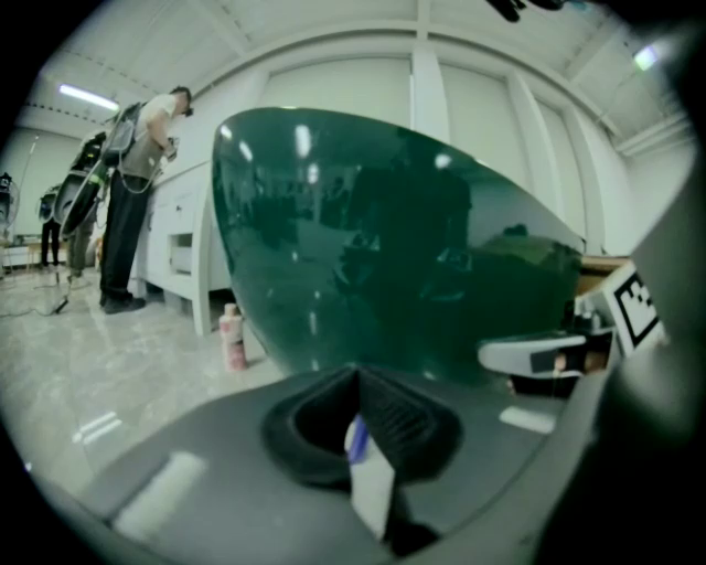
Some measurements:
- Given 130 mm, is the surface at [276, 141] nearer the camera than that? True or false?
- False
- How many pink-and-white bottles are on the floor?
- One
- Give me the range from the camera to the surface at [242, 234]. Report lengths in millimeters.
- About 219 mm
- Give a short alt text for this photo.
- A fisheye view of a gripper in front of a large, glossy green curved object in a bright white room.
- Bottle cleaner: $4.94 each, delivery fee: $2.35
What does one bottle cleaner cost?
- $4.94
- Seen from the camera, which is farther off, the pink-and-white bottle at [232, 338] or the surface at [420, 148]?
- The pink-and-white bottle at [232, 338]
- Please tell me the depth of the surface at [404, 130] as seen from the camera. Report lengths in millimeters.
- About 170 mm
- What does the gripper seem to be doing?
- Holding a thin white item
